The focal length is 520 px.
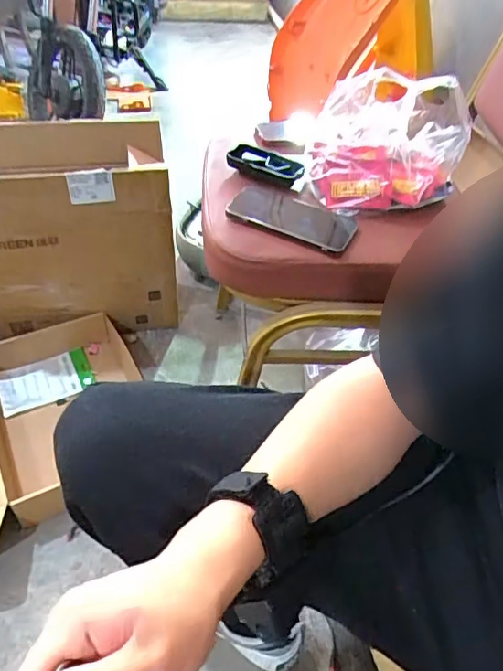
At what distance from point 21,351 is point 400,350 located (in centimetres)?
88.9

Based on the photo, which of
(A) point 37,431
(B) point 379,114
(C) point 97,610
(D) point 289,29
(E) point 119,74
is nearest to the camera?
(C) point 97,610

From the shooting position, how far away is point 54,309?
42.21 inches

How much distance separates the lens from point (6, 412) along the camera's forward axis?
1007 millimetres

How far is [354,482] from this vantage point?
1.201 feet

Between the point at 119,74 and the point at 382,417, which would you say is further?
the point at 119,74

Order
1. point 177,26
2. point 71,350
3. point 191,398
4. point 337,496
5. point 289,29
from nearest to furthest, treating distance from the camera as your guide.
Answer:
point 337,496, point 191,398, point 71,350, point 289,29, point 177,26

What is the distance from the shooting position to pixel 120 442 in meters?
0.384

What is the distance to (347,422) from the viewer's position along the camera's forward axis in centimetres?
36.7

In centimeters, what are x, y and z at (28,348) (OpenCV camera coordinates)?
(-46.3, 2.8, 107.4)

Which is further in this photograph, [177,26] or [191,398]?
[177,26]

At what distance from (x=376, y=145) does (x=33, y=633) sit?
84.3 cm

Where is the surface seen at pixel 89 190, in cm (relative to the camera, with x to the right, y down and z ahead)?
(-28.0, -25.0, 89.2)

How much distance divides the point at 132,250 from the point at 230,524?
813mm

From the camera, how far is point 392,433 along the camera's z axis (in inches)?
15.13

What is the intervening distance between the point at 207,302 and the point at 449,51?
92.1 cm

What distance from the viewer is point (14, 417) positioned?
1.009 meters

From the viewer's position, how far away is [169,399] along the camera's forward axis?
41.4 centimetres

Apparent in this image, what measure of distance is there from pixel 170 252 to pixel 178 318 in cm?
24.5

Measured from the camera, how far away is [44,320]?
108.3cm

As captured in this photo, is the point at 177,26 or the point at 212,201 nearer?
the point at 212,201

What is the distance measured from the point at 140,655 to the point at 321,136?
0.699 metres

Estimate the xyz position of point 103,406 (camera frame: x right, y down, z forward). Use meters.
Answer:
(-0.115, 0.055, 0.404)
